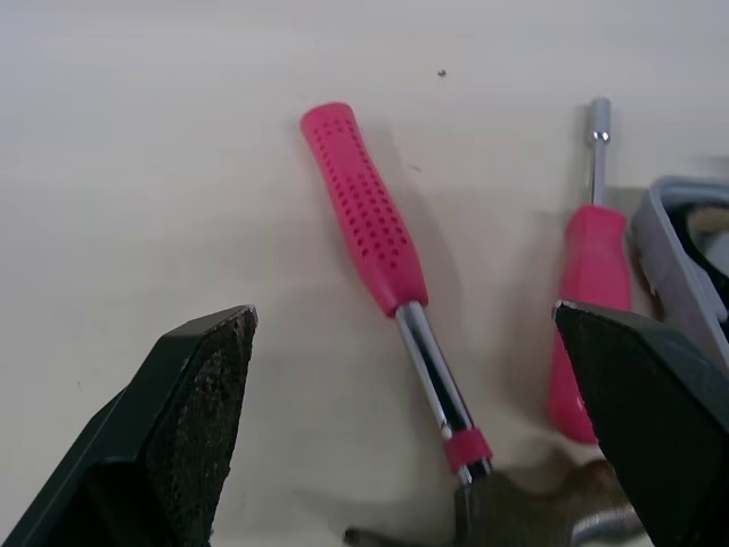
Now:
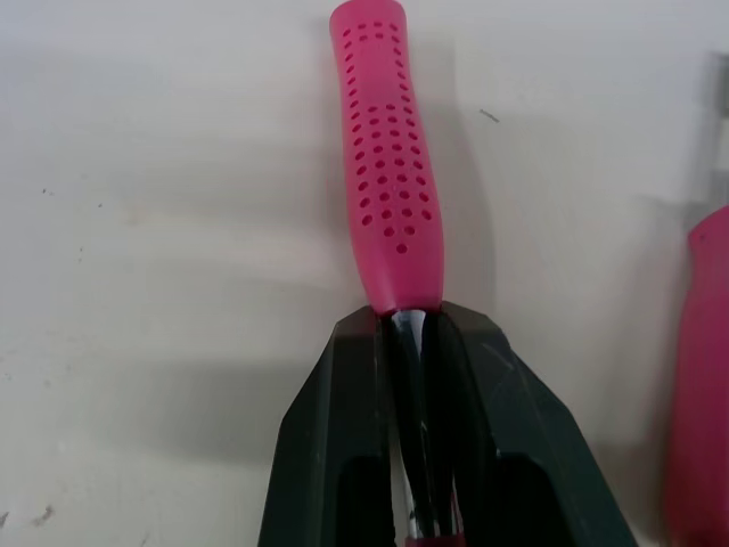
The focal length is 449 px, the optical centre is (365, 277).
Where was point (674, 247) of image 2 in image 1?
[556, 241]
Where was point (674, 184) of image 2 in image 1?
[554, 198]
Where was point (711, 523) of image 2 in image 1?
[574, 402]
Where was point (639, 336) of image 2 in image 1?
[533, 301]
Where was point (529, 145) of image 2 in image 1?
[449, 183]
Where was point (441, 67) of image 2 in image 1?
[381, 137]
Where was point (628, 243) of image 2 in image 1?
[523, 241]
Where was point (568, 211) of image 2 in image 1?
[480, 225]
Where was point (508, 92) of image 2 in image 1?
[431, 149]
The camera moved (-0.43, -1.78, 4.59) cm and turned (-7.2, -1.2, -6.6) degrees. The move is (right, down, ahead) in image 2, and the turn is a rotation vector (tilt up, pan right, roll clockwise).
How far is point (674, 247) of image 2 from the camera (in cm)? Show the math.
Same point in image 1: (556, 241)
Lens distortion: small
Without the rotation = (556, 241) rotated by (7.2, 1.2, 6.6) degrees = (576, 206)
Shift in x = 576 - 674 = -98 px
Pixels from centre = 576 - 365 = 211 px
Depth = (focal length × move right - pixels from centre × move ahead) / shift = (449 × (-0.43) - 211 × 4.59) / (-98) = (-193.07 - 968.49) / (-98) = -1161.56 / (-98) = 11.9 cm
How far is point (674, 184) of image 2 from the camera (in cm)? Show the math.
Same point in image 1: (554, 198)
Lens distortion: small
Without the rotation = (554, 198) rotated by (7.2, 1.2, 6.6) degrees = (582, 161)
Shift in x = 582 - 674 = -92 px
Pixels from centre = 582 - 365 = 217 px
Depth = (focal length × move right - pixels from centre × move ahead) / shift = (449 × (-0.43) - 217 × 4.59) / (-92) = (-193.07 - 996.03) / (-92) = -1189.1 / (-92) = 12.9 cm
